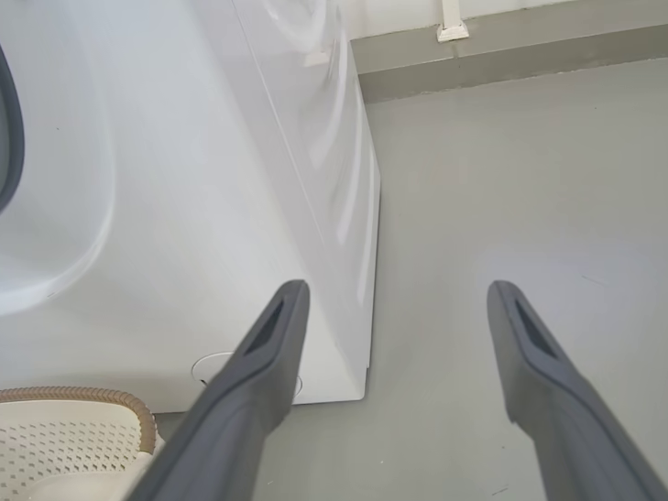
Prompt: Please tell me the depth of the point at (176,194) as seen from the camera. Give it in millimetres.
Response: 284

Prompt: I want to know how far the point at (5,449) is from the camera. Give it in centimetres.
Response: 48.8

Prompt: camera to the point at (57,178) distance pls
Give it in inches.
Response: 12.2

